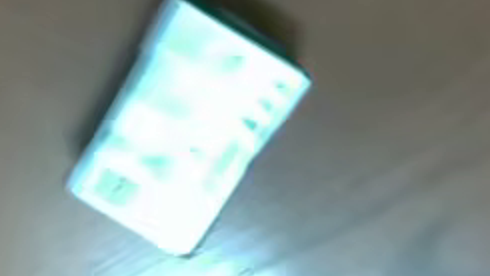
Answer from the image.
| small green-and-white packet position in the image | (191, 125) |
